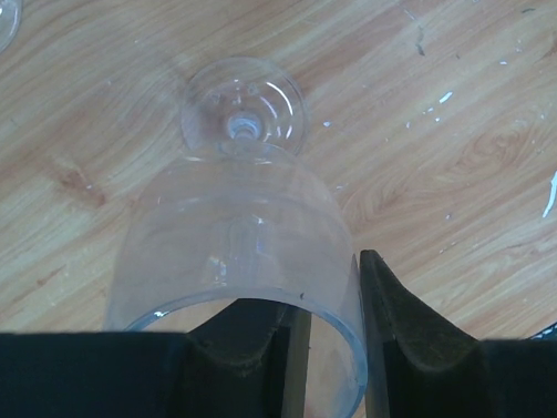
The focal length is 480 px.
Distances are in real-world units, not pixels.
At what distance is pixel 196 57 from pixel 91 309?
0.17 metres

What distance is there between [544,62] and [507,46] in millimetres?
26

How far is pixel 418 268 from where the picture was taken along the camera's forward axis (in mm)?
314

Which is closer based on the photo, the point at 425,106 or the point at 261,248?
the point at 261,248

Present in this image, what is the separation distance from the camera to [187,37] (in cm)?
24.1

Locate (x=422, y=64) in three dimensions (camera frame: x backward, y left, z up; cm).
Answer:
(-25.3, -7.9, 7.9)

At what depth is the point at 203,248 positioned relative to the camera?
10.7cm

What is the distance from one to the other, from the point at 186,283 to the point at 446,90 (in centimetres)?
21.4

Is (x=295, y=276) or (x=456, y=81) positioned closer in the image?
(x=295, y=276)

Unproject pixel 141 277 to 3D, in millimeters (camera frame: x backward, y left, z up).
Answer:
(-109, 29, -15)

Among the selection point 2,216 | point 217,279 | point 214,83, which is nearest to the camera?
point 217,279

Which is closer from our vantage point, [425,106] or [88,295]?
[425,106]

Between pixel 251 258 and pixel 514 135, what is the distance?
234mm

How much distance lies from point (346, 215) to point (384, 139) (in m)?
0.05

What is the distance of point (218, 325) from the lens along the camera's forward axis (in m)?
0.09

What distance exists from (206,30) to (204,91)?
30 mm

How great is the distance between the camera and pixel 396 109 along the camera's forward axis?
0.26 meters

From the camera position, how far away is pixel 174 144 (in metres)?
0.27

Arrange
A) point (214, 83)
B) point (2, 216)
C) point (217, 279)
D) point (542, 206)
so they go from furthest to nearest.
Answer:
point (542, 206)
point (2, 216)
point (214, 83)
point (217, 279)

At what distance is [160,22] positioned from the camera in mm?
237

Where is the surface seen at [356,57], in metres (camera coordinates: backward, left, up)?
(-0.250, -0.042, 0.081)

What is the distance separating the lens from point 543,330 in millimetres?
352

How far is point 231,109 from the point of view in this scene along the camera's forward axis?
0.847ft
